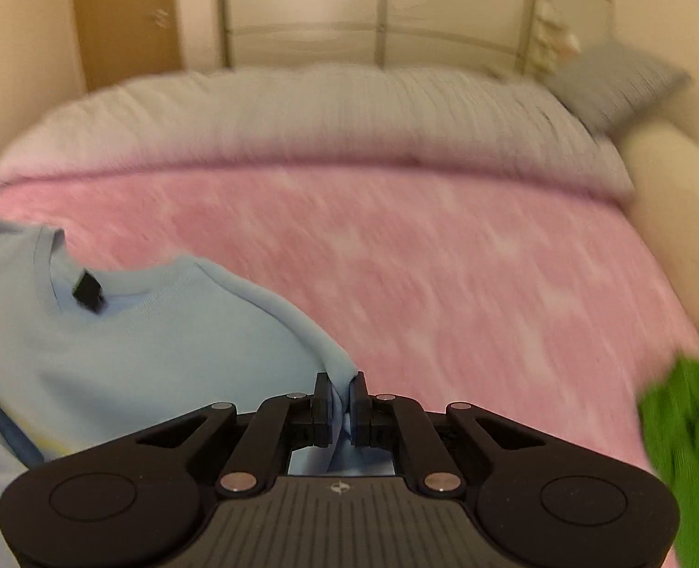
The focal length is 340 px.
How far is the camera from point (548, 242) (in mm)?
461

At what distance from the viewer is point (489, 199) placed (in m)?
0.534

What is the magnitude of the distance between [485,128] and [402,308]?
0.394 m

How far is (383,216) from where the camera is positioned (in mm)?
496

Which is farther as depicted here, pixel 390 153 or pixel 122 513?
pixel 390 153

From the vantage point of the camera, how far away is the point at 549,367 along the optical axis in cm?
31.6

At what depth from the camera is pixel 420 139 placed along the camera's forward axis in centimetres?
55.4

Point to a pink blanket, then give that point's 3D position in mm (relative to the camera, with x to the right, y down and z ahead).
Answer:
(436, 267), at (109, -22, 421)

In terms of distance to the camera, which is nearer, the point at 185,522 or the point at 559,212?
the point at 185,522

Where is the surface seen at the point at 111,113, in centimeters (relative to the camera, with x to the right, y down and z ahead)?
(-62.3, -46.2, 66.1)

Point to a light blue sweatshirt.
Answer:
(137, 359)

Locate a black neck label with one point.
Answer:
(88, 290)

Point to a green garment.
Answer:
(681, 451)

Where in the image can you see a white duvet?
[321, 115]

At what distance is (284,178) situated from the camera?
582 millimetres

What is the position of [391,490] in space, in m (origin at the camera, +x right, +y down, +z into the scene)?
(0.008, 0.037, 0.053)

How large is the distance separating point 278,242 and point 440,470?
0.426m

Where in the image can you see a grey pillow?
[616, 82]

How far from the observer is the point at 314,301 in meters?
0.383

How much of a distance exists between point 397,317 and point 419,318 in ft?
0.080

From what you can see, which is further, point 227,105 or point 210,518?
point 227,105

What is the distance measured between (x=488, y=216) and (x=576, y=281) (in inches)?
6.74

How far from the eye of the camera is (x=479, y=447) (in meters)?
0.064
